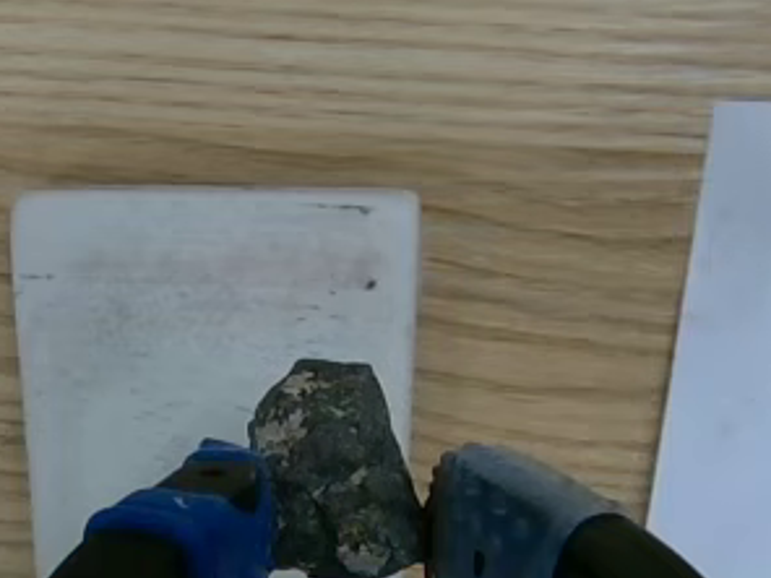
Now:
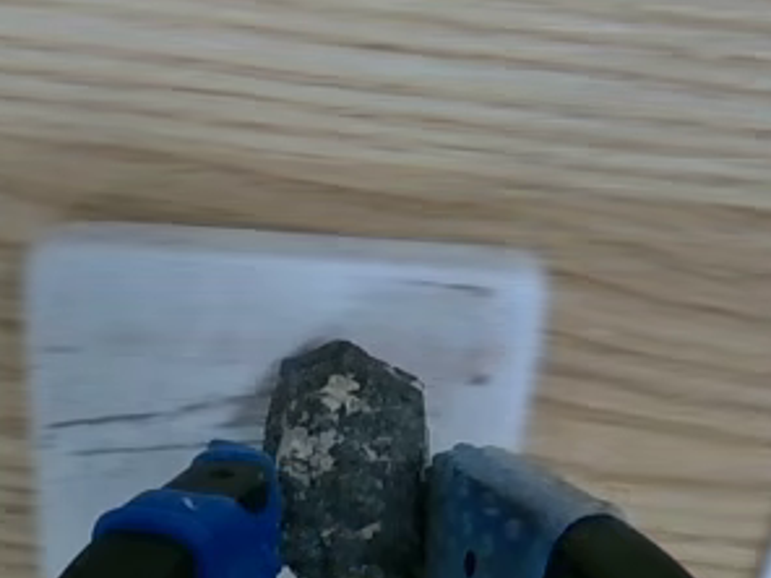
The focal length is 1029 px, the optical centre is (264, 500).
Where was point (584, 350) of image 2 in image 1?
[469, 275]
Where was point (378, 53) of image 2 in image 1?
[280, 42]
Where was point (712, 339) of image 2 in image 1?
[575, 262]
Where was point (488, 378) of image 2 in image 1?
[379, 284]
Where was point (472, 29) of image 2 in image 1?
[350, 19]
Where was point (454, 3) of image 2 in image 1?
[334, 1]
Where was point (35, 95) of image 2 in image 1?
[21, 90]
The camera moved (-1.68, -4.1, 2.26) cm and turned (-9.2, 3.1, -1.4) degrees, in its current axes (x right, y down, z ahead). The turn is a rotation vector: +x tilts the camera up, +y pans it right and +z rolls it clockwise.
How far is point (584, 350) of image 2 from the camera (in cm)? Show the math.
In image 1: (469, 275)
Lens distortion: small
Without the rotation = (469, 275) rotated by (9.2, -3.1, 1.4) degrees = (428, 102)
Parallax in y = 102 - 350 = -248 px
Pixels from centre = 102 - 500 = -398 px
Depth = (focal length · move down - pixels from centre · move ahead) / parallax = (1029 · (-4.1) - (-398) · 2.26) / (-248) = (-4218.9 - (-899.48)) / (-248) = -3319.42 / (-248) = 13.4 cm
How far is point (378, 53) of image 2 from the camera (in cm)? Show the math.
In image 1: (280, 42)
Lens distortion: small
Without the rotation = (280, 42) rotated by (9.2, -3.1, 1.4) degrees = (237, -174)
Parallax in y = -174 - 53 = -227 px
Pixels from centre = -174 - 500 = -674 px
Depth = (focal length · move down - pixels from centre · move ahead) / parallax = (1029 · (-4.1) - (-674) · 2.26) / (-227) = (-4218.9 - (-1523.24)) / (-227) = -2695.66 / (-227) = 11.9 cm
